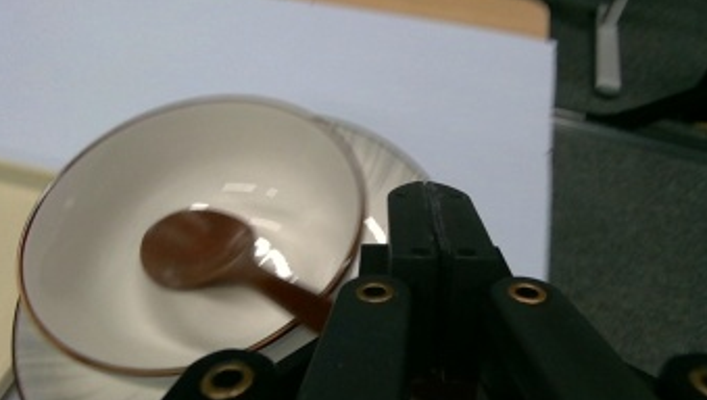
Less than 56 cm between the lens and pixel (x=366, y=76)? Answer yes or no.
Yes

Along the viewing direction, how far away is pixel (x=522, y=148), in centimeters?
27.6 cm

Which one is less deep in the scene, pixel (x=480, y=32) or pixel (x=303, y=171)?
Pixel (x=303, y=171)

